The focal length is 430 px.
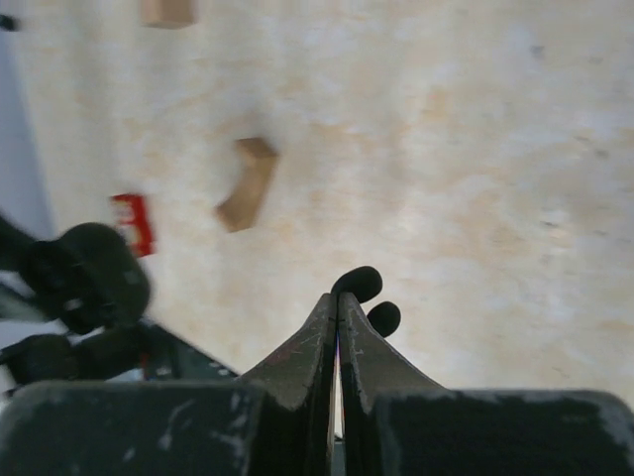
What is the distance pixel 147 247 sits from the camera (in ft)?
1.658

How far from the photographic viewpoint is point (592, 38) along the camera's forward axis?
0.177 metres

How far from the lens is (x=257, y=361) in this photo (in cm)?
42.9

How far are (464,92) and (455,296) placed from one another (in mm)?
118

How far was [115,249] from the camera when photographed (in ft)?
0.721

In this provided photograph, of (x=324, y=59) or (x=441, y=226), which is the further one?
(x=324, y=59)

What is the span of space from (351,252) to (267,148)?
10.2cm

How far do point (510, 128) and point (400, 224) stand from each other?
0.291 ft

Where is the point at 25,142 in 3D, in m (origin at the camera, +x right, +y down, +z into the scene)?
(-0.469, -0.154, 0.724)

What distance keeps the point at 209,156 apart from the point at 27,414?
374mm

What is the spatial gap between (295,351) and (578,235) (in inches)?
6.82

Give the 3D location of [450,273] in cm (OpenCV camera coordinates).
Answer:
(8.1, 2.1, 25.6)

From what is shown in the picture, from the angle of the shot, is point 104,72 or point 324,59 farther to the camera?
point 104,72

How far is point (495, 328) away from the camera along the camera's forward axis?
24.4 cm

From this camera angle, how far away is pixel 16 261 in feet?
0.752

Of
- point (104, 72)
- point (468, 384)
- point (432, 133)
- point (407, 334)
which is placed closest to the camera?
point (432, 133)

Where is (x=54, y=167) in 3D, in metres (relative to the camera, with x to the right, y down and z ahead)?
(-0.384, -0.104, 0.658)

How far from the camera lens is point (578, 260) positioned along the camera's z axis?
20.3 centimetres

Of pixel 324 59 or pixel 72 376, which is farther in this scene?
pixel 72 376

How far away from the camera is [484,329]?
0.249 meters

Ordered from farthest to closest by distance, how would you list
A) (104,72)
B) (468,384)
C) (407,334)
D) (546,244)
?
1. (104,72)
2. (407,334)
3. (468,384)
4. (546,244)

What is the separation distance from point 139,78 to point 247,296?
24.0 centimetres

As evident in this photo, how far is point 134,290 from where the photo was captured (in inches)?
9.24
